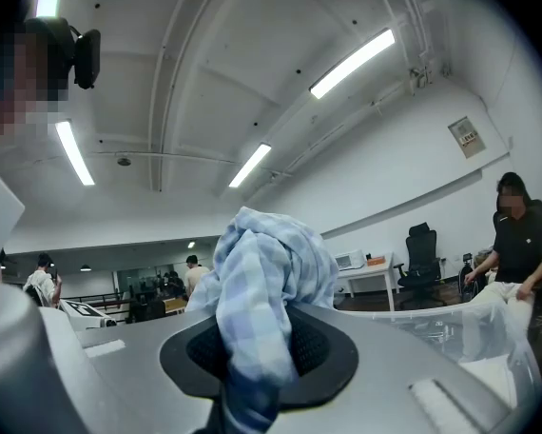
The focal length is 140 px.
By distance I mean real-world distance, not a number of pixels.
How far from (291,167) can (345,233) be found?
72.45 inches

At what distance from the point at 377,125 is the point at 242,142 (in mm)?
2485

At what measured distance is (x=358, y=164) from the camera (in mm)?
2387

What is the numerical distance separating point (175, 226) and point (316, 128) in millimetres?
3634

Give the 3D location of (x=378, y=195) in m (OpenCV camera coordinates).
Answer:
(1.853, -0.388, 2.170)

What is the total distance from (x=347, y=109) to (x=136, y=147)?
3654mm

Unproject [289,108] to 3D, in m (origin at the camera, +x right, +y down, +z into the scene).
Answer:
(0.291, -1.587, 1.855)

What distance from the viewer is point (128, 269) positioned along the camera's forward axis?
3.407 m

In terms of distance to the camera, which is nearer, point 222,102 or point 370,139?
point 222,102

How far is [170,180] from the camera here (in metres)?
2.835

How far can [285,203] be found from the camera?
12.563 feet

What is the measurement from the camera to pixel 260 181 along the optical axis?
394.3 cm

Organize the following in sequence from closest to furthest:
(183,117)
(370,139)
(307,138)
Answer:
1. (183,117)
2. (370,139)
3. (307,138)

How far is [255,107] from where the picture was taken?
1964 mm

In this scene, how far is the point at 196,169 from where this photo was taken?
2.868m

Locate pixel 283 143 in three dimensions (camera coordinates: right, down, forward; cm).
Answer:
(26.9, -147.9, 272.9)

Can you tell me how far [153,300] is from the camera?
53.92 inches

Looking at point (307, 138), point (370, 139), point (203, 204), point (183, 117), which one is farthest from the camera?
point (203, 204)

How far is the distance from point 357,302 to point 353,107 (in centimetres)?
334.0

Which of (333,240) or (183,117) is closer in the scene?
(183,117)

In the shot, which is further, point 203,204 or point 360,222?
point 203,204

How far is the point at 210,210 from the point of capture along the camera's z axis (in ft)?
11.876

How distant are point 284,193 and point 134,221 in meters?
3.672
